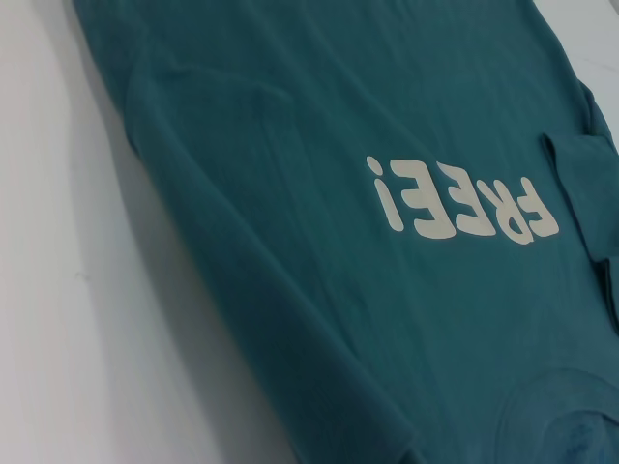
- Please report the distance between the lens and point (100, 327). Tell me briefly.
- The depth is 206mm.
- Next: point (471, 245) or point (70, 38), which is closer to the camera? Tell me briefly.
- Going with point (70, 38).
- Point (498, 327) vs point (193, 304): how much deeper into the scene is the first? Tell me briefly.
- Around 94mm, I think.
